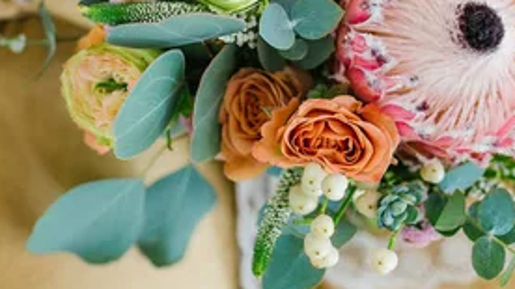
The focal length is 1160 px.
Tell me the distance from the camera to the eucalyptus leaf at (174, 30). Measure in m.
About 0.561 m.
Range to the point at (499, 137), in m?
About 0.603 m.
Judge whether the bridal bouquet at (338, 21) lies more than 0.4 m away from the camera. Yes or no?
Yes.
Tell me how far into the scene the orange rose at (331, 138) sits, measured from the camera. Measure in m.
About 0.569 m.
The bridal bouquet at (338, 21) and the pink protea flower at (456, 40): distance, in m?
About 0.059 m.
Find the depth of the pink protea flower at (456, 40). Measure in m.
About 0.573 m.
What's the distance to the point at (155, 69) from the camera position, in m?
About 0.575 m.
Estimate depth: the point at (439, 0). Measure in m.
About 0.582 m.
